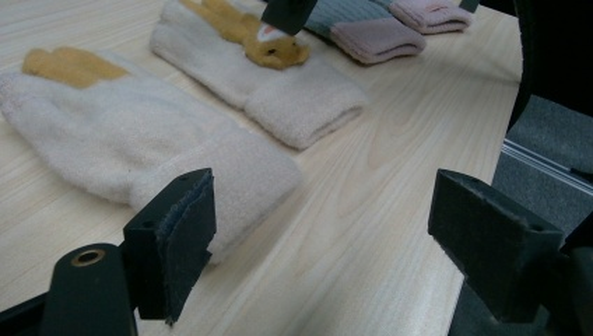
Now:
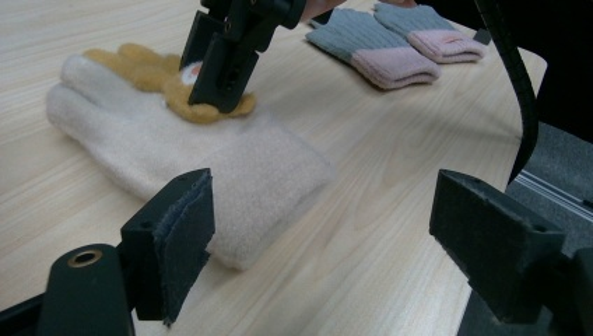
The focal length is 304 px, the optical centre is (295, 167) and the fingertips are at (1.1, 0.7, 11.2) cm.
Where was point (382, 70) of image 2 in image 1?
[363, 44]
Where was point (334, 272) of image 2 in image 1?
[317, 264]
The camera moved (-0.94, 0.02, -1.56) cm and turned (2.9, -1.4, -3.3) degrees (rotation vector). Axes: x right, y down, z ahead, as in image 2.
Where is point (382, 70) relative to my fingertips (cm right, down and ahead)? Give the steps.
In image 1: (363, 44)
Lens distortion: small
With the camera's turn undone = (363, 44) rotated by (-2.9, 1.4, 3.3) degrees = (376, 65)
Shift in x = 376 − 382 = -6 px, too small to triangulate
Depth ≈ 26.9 cm
Right of the camera = (x − centre x) × depth ÷ focal length = (382 − 295) × 26.9 ÷ 304 = 7.7 cm
Down from the camera = (y − centre y) × depth ÷ focal length = (70 − 167) × 26.9 ÷ 304 = -8.6 cm
Offset = (right, down, depth) − fingertips = (7.7, -8.6, 26.9) − (1.1, 0.7, 11.2) = (6.6, -9.3, 15.7) cm
Between the fingers? no
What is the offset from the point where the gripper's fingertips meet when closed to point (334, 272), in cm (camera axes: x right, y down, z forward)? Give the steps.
In image 1: (317, 264)
Lens distortion: small
With the camera's turn undone = (317, 264) rotated by (-2.9, 1.4, 3.3) degrees = (319, 283)
Shift in x = 319 − 334 = -15 px
Pixels from centre = 319 − 295 = 24 px
Depth = (focal length × move right − pixels from centre × move ahead) ÷ shift = (304 × (-0.94) − 24 × (-1.56)) ÷ (-15) = (-285.76 − (-37.44)) ÷ (-15) = -248.32 ÷ (-15) = 16.6 cm
Right of the camera = (x − centre x) × depth ÷ focal length = (334 − 295) × 16.6 ÷ 304 = 2.1 cm
Down from the camera = (y − centre y) × depth ÷ focal length = (272 − 167) × 16.6 ÷ 304 = 5.7 cm
Offset = (right, down, depth) − fingertips = (2.1, 5.7, 16.6) − (1.1, 0.7, 11.2) = (1.0, 5.0, 5.4) cm
Between the fingers? no
